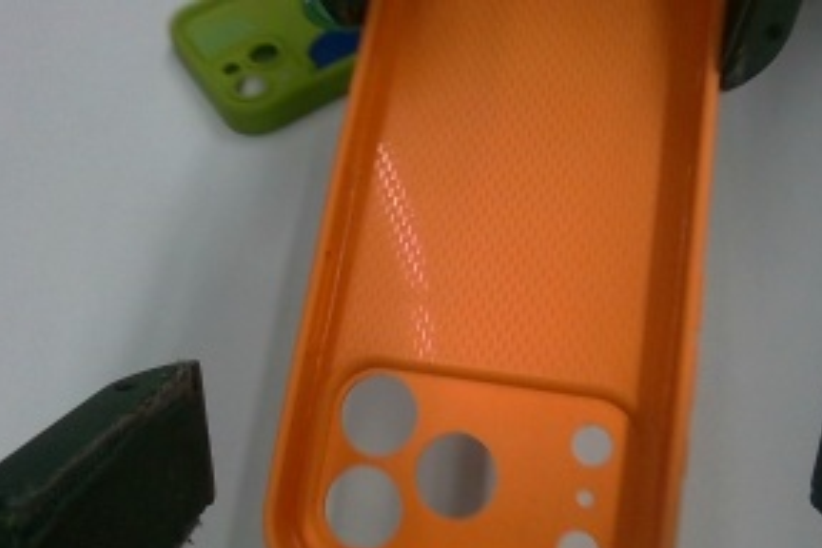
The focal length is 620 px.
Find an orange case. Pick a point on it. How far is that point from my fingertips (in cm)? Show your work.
Where the fingertips would meet: at (509, 383), depth: about 11.4 cm
Orange case: at (503, 281), depth: about 13.6 cm
Ahead = object depth - fingertip depth = 13.6 - 11.4 = 2.2 cm
Right of the fingertips: about 0.1 cm
Down from the fingertips: about -2.1 cm
Straight-line distance = sqrt(ahead^2 + right^2 + down^2) = sqrt(2.2^2 + 0.1^2 + (-2.1)^2) = 3.0 cm
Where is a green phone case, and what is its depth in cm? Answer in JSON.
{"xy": [269, 64], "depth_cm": 25.3}
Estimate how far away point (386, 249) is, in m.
0.14
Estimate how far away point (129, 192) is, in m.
0.24
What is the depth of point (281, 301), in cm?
22.0
